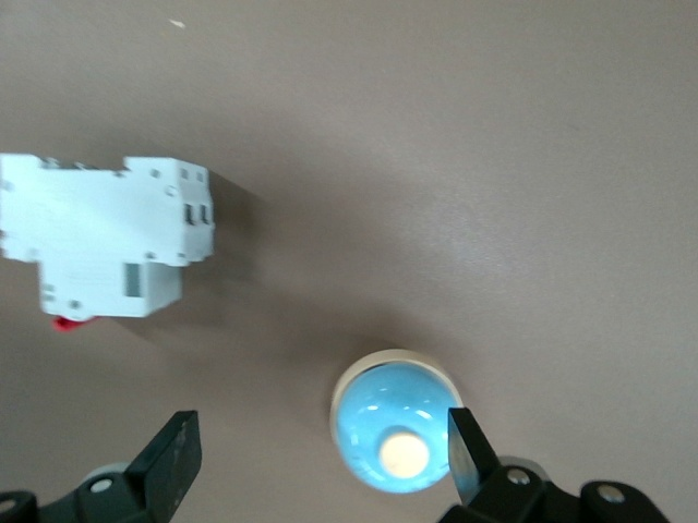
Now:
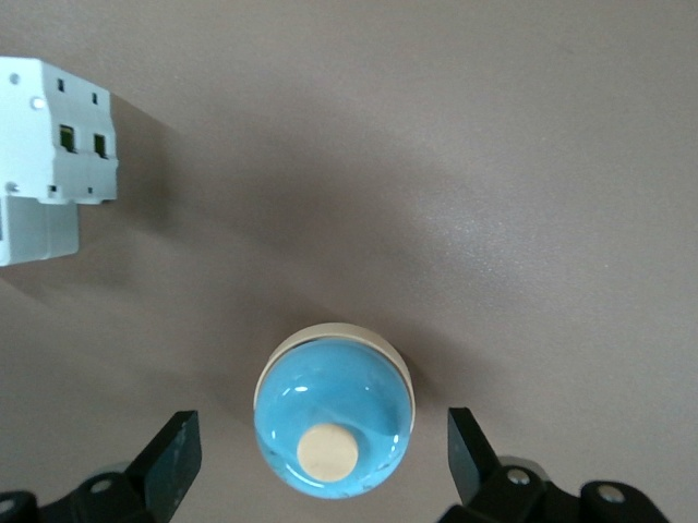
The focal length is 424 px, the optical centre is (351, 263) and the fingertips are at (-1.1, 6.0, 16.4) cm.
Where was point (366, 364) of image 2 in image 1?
[422, 381]
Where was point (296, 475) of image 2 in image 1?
[375, 475]
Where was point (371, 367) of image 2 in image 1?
[426, 384]
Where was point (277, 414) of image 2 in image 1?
[357, 428]
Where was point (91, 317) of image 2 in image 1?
[191, 352]
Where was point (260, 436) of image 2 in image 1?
[342, 445]
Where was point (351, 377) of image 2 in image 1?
[412, 393]
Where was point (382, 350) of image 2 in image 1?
[431, 368]
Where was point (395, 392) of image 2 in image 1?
[448, 403]
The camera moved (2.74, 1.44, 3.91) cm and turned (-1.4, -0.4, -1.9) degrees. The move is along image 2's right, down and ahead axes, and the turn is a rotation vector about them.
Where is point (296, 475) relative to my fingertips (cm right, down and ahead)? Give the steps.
Same point in image 1: (375, 475)
Lens distortion: small
Corrected for the turn = (375, 475) rotated by (1.4, 0.4, 1.9) degrees = (371, 463)
Shift in x = 371 - 296 = 75 px
Pixels from centre = 371 - 351 = 20 px
Depth = (focal length * move right - pixels from centre * move ahead) / shift = (424 * 2.74 - 20 * 3.91) / 75 = (1161.76 - 78.2) / 75 = 1083.56 / 75 = 14.4 cm
Right of the camera = (x - centre x) * depth / focal length = (296 - 351) * 14.4 / 424 = -1.9 cm
Down from the camera = (y - centre y) * depth / focal length = (475 - 263) * 14.4 / 424 = 7.2 cm
From the fingertips = (right, down, depth) - fingertips = (-1.9, 7.2, 14.4) - (-1.1, 6.0, 16.4) = (-0.8, 1.2, -2.0) cm
Would the fingertips close on that exact spot? maybe
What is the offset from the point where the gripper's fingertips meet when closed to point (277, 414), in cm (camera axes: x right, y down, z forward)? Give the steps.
Same point in image 1: (357, 428)
Lens distortion: small
Corrected for the turn = (357, 428) rotated by (1.4, 0.4, 1.9) degrees = (355, 416)
Shift in x = 355 - 277 = 78 px
Pixels from centre = 355 - 351 = 4 px
Depth = (focal length * move right - pixels from centre * move ahead) / shift = (424 * 2.74 - 4 * 3.91) / 78 = (1161.76 - 15.64) / 78 = 1146.12 / 78 = 14.7 cm
Right of the camera = (x - centre x) * depth / focal length = (277 - 351) * 14.7 / 424 = -2.6 cm
Down from the camera = (y - centre y) * depth / focal length = (414 - 263) * 14.7 / 424 = 5.2 cm
From the fingertips = (right, down, depth) - fingertips = (-2.6, 5.2, 14.7) - (-1.1, 6.0, 16.4) = (-1.5, -0.8, -1.7) cm
Would the fingertips close on that exact spot? yes
